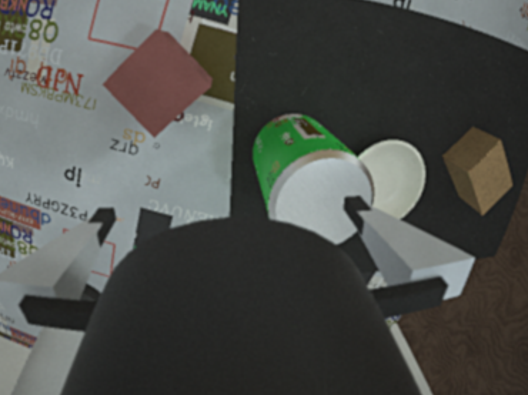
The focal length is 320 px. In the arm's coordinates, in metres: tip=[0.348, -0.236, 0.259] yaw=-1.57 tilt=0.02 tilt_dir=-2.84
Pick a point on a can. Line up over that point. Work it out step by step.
Can: pixel (308, 176)
Where the gripper would land: (224, 121)
Error right in the image ≈ 0.049 m
Error up in the image ≈ -0.010 m
Image right, in the arm's axes = (cos(yaw), sin(yaw)) = (cos(-1.57), sin(-1.57)) = (0.001, -1.000)
Image up, in the arm's axes = (-sin(yaw), cos(yaw)) = (1.000, 0.001)
Move = error right × image right + error up × image up = 0.049 × (0.001, -1.000) + (-0.010) × (1.000, 0.001) = (-0.010, -0.049) m
New position = tip + move = (0.348, -0.236) + (-0.010, -0.049) = (0.338, -0.285) m
Length of the move = √((-0.010)² + (-0.049)²) = 0.050 m
Lined up already (within 0.02 m)? 0.050 ≥ 0.02, so no
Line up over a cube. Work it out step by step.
Cube: pixel (157, 81)
Where the gripper would land: (224, 121)
Error right in the image ≈ -0.047 m
Error up in the image ≈ 0.045 m
Image right, in the arm's axes = (cos(yaw), sin(yaw)) = (cos(-1.57), sin(-1.57)) = (0.001, -1.000)
Image up, in the arm's axes = (-sin(yaw), cos(yaw)) = (1.000, 0.001)
Move = error right × image right + error up × image up = -0.047 × (0.001, -1.000) + 0.045 × (1.000, 0.001) = (0.045, 0.047) m
New position = tip + move = (0.348, -0.236) + (0.045, 0.047) = (0.393, -0.189) m
Length of the move = √(0.045² + 0.047²) = 0.065 m
Lined up already (within 0.02 m)? 0.065 ≥ 0.02, so no
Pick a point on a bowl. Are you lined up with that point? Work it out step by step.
Bowl: pixel (394, 176)
Where the gripper would land: (224, 121)
Error right in the image ≈ 0.177 m
Error up in the image ≈ -0.062 m
Image right, in the arm's axes = (cos(yaw), sin(yaw)) = (cos(-1.57), sin(-1.57)) = (0.001, -1.000)
Image up, in the arm's axes = (-sin(yaw), cos(yaw)) = (1.000, 0.001)
Move = error right × image right + error up × image up = 0.177 × (0.001, -1.000) + (-0.062) × (1.000, 0.001) = (-0.062, -0.177) m
New position = tip + move = (0.348, -0.236) + (-0.062, -0.177) = (0.286, -0.413) m
Length of the move = √((-0.062)² + (-0.177)²) = 0.188 m
Lined up (within 0.02 m)? 0.188 ≥ 0.02, so no
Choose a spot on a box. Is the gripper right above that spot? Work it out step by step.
Box: pixel (478, 168)
Where the gripper would land: (224, 121)
Error right in the image ≈ 0.257 m
Error up in the image ≈ -0.038 m
Image right, in the arm's axes = (cos(yaw), sin(yaw)) = (cos(-1.57), sin(-1.57)) = (0.001, -1.000)
Image up, in the arm's axes = (-sin(yaw), cos(yaw)) = (1.000, 0.001)
Move = error right × image right + error up × image up = 0.257 × (0.001, -1.000) + (-0.038) × (1.000, 0.001) = (-0.038, -0.257) m
New position = tip + move = (0.348, -0.236) + (-0.038, -0.257) = (0.310, -0.493) m
Length of the move = √((-0.038)² + (-0.257)²) = 0.260 m
Lined up (within 0.02 m)? 0.260 ≥ 0.02, so no
